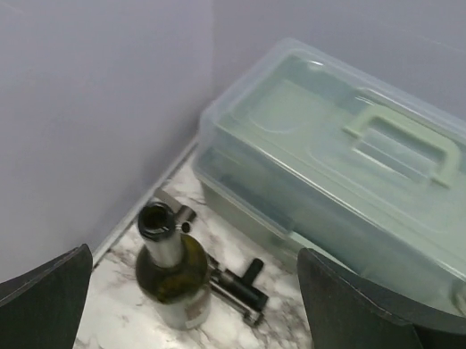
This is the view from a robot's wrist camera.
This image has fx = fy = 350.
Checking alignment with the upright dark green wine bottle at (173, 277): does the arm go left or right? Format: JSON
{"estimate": "left"}
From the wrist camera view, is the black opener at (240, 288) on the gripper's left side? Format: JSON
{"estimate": false}
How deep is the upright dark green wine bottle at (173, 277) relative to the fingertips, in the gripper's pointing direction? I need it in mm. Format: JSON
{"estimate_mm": 76}
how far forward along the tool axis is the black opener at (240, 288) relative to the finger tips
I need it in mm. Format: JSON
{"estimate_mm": 152}
